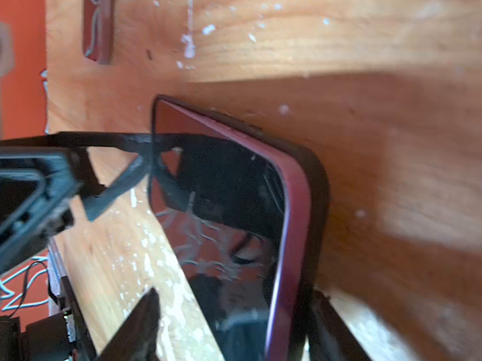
(1) From where this photo was taken, how far away is the phone (cm)?
Solution: 10 cm
(2) Is the gripper pointing at the phone tightly enough, meaning within 4 cm?
Solution: yes
